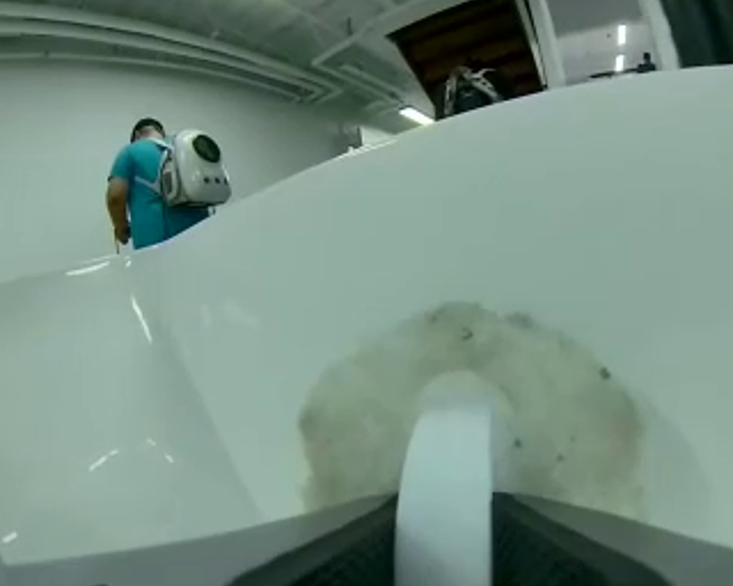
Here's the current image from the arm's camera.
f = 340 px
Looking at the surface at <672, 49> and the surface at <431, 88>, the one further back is the surface at <431, 88>.
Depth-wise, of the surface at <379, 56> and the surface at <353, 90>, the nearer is the surface at <379, 56>.
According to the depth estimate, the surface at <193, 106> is 2.8 m from the camera.
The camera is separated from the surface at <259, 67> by 2.9 m.
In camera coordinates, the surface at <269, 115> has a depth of 3.4 m.
